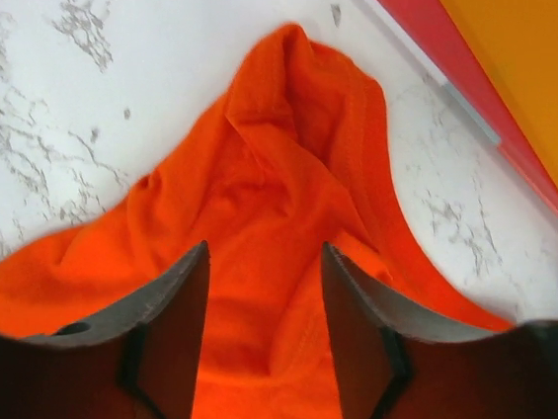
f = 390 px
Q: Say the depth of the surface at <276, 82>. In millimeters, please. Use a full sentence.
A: Looking through the camera, the surface at <276, 82> is about 209 millimeters away.
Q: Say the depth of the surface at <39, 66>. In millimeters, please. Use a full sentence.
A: Looking through the camera, the surface at <39, 66> is about 246 millimeters away.
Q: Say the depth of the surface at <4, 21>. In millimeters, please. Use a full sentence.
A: Looking through the camera, the surface at <4, 21> is about 246 millimeters away.
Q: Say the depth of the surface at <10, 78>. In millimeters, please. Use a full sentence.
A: Looking through the camera, the surface at <10, 78> is about 249 millimeters away.
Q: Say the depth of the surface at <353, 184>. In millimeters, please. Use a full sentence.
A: Looking through the camera, the surface at <353, 184> is about 221 millimeters away.
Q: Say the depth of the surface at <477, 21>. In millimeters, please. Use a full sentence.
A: Looking through the camera, the surface at <477, 21> is about 196 millimeters away.
